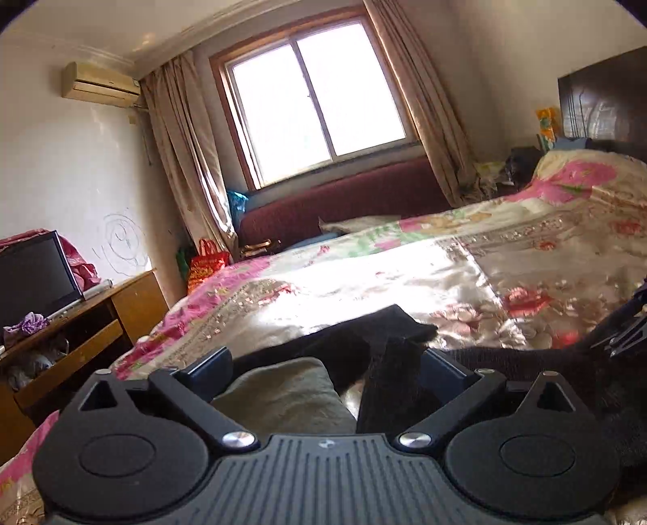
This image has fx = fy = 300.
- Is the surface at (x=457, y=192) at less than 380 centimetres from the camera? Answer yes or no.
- yes
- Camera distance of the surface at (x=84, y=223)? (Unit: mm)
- Somewhere near 1420 millimetres.
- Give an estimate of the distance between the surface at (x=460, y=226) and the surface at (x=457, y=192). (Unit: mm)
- Looks like 1337 millimetres.
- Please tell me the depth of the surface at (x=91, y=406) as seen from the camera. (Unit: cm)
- Estimated at 6.3 centimetres.
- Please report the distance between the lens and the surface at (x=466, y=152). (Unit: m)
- Close to 1.957 metres.
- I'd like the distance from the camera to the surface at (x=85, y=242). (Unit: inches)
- I'd say 55.6 inches.
